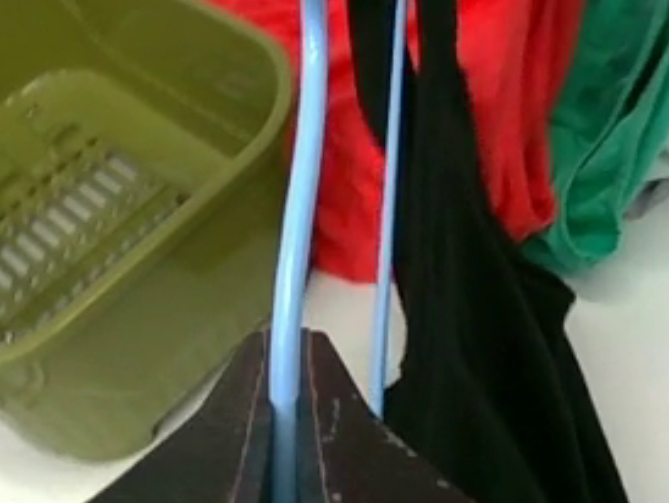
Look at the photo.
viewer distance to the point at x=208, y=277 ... 55.4 cm
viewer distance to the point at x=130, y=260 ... 48.4 cm
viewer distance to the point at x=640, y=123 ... 51.4 cm
